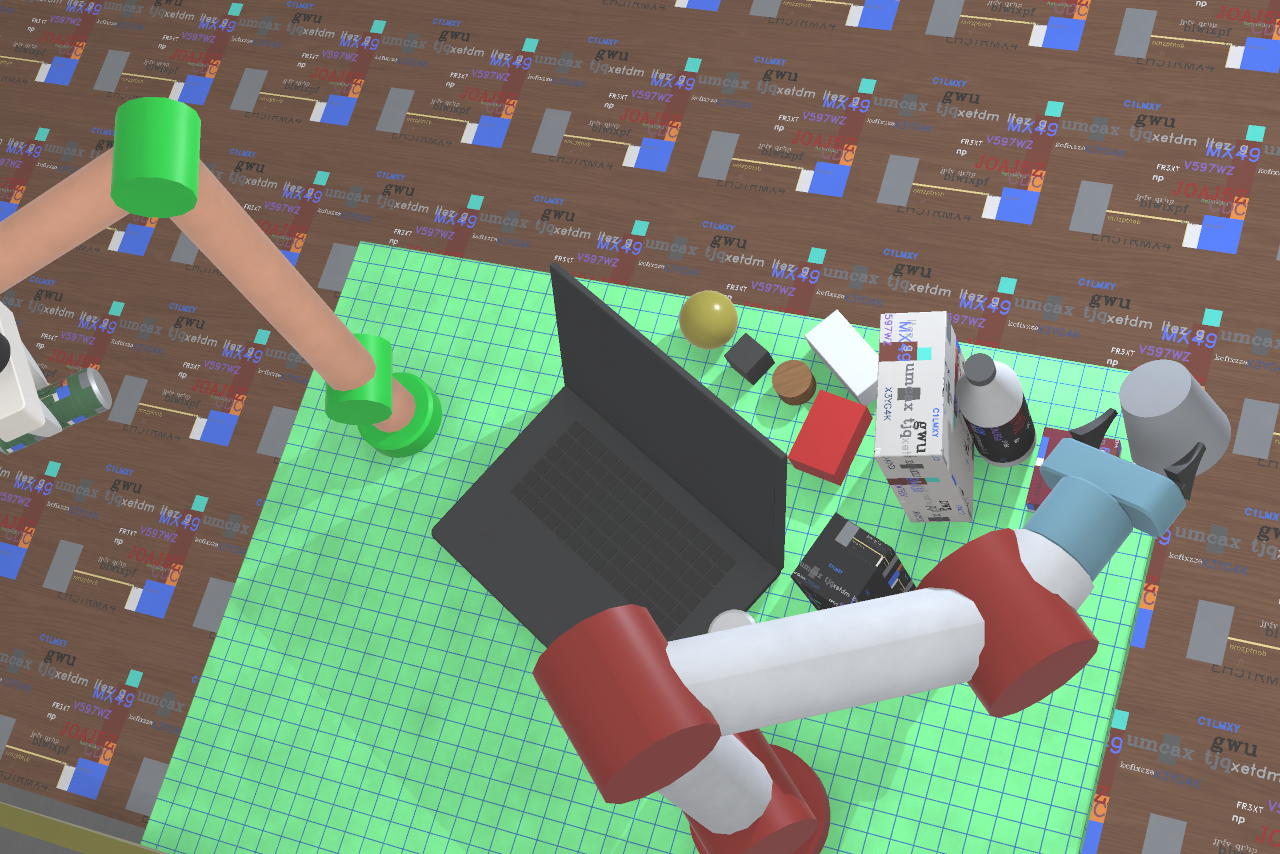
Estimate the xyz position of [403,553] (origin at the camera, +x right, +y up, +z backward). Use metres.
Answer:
(-0.273, -0.146, -2.267)

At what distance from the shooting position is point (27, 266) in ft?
6.119

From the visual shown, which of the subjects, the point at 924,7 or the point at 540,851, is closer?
the point at 540,851

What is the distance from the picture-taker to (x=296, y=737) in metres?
2.225

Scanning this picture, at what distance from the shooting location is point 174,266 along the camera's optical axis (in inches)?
137.48

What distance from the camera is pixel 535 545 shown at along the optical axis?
2.208 m

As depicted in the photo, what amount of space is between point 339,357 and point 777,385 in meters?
0.480

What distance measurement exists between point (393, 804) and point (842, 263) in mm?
1301

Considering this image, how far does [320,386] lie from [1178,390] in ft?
3.603

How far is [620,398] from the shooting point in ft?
7.094

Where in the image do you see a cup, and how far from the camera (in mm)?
[1170,417], 1678 mm

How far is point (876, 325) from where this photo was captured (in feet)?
10.005

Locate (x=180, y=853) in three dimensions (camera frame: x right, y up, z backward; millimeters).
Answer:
(-518, -481, -2217)

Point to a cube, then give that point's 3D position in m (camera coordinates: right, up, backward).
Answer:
(749,359), at (0.122, 0.075, -2.184)

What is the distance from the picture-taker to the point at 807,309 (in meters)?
3.094

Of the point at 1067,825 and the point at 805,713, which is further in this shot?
the point at 1067,825

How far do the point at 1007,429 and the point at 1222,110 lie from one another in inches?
48.67

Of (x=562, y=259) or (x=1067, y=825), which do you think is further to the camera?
(x=562, y=259)

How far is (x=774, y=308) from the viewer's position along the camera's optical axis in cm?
311.2
